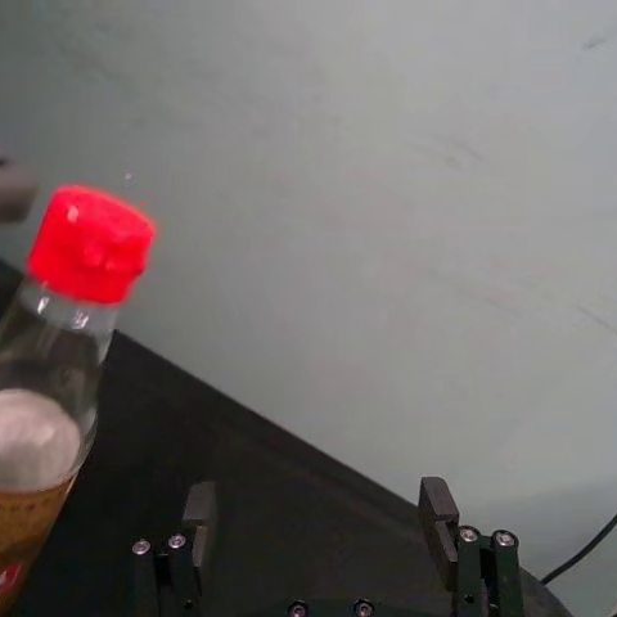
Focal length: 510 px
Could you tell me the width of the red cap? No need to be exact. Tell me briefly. roughly 28 millimetres
